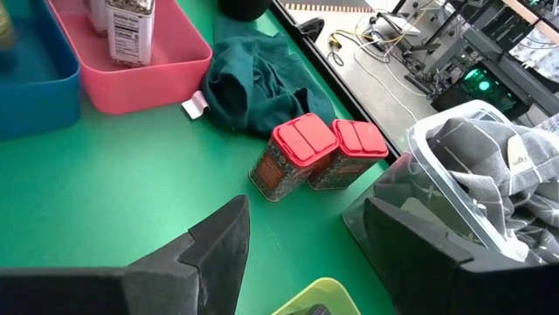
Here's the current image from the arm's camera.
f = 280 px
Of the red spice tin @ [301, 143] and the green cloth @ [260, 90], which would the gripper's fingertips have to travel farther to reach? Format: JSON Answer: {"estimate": "green cloth"}
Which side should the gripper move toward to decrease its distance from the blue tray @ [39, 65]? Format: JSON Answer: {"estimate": "left"}
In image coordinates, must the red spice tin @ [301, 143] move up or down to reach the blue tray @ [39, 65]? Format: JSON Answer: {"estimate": "up"}
